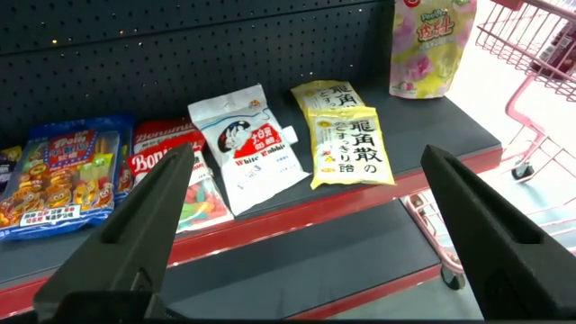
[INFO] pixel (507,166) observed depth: 1138 millimeters
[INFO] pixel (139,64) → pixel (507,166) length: 1286 millimeters
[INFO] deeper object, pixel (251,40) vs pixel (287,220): pixel (251,40)
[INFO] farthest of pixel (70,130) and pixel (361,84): pixel (361,84)
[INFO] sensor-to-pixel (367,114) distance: 575 millimeters
